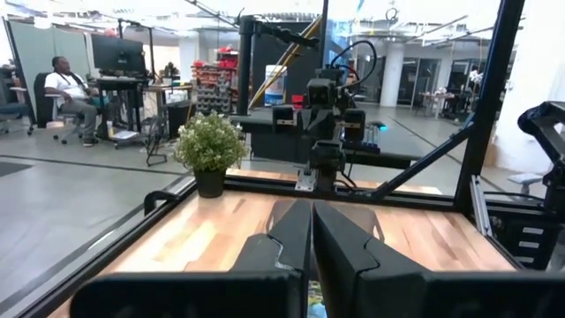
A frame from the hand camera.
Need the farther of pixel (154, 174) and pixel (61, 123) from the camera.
pixel (61, 123)
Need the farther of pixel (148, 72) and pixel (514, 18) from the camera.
pixel (148, 72)
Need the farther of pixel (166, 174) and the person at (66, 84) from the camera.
the person at (66, 84)
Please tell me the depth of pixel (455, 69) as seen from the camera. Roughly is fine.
3.9 m
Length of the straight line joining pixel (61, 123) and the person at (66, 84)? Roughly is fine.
0.6 m
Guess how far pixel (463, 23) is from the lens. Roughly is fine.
3.8 m
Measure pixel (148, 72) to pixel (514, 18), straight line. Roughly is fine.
4.3 m
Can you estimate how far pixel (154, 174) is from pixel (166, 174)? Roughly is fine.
0.1 m
